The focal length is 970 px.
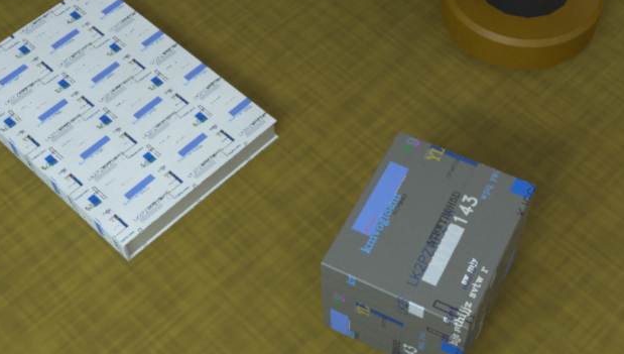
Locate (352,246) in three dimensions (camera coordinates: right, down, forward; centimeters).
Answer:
(2.5, 4.2, 58.6)

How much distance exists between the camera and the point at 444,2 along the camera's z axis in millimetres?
783

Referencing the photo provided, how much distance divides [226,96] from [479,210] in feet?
0.77

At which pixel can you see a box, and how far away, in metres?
(424,255), 0.581 metres

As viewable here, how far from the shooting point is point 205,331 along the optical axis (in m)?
0.65

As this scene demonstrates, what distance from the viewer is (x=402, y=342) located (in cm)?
61.2

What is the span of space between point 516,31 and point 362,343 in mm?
277

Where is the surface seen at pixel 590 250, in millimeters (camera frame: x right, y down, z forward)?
(197, 52, 677)

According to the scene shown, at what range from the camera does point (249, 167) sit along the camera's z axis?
28.59 inches

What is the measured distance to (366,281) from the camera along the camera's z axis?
0.57 metres

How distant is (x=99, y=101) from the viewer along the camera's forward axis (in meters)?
0.74

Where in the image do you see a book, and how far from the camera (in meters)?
(113,115), 0.731 meters

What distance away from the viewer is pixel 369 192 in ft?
1.99

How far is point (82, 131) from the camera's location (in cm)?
72.3
